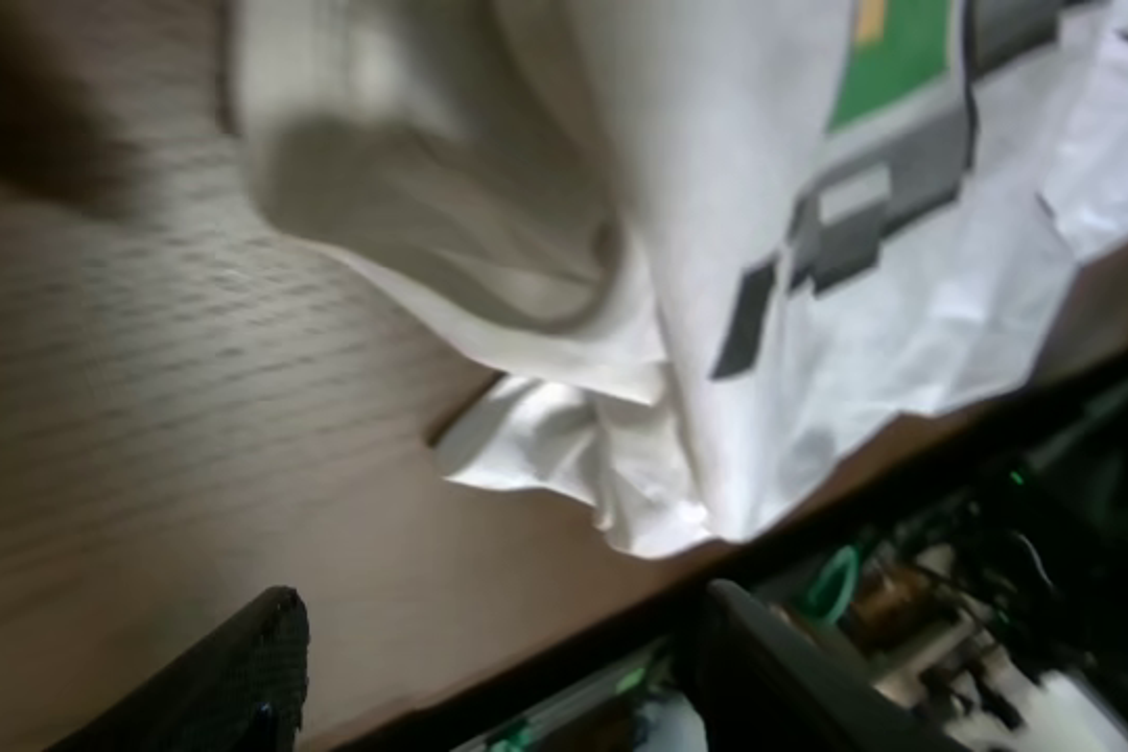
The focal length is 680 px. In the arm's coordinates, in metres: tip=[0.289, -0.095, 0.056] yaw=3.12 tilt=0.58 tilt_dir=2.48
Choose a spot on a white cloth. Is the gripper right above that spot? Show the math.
White cloth: pixel (546, 157)
Spot straight below the gripper: (325, 329)
Offset right in the image ≈ 0.035 m
Offset up in the image ≈ 0.039 m
Image right, in the arm's axes = (cos(yaw), sin(yaw)) = (cos(3.12), sin(3.12)) = (-1.000, 0.022)
Image up, in the arm's axes = (-sin(yaw), cos(yaw)) = (-0.022, -1.000)
Move = offset right × image right + offset up × image up = 0.035 × (-1.000, 0.022) + 0.039 × (-0.022, -1.000) = (-0.036, -0.038) m
Target = tip + move = (0.289, -0.095) + (-0.036, -0.038) = (0.253, -0.133) m
Length of the move = √((-0.036)² + (-0.038)²) = 0.052 m
Lined up (within 0.02 m)? 0.052 ≥ 0.02, so no
